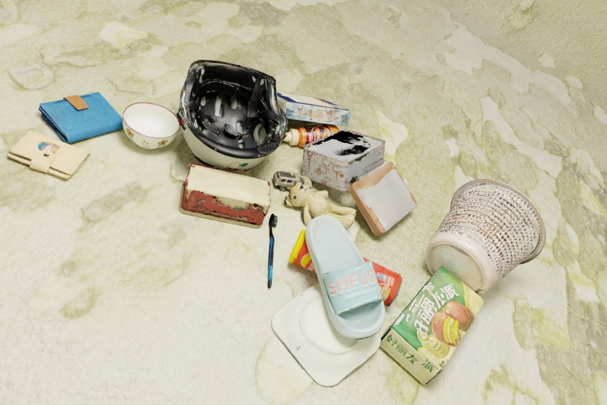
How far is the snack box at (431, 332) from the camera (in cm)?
99.3
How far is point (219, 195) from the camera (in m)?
0.974
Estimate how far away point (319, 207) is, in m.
1.075
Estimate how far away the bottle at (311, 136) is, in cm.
128.8
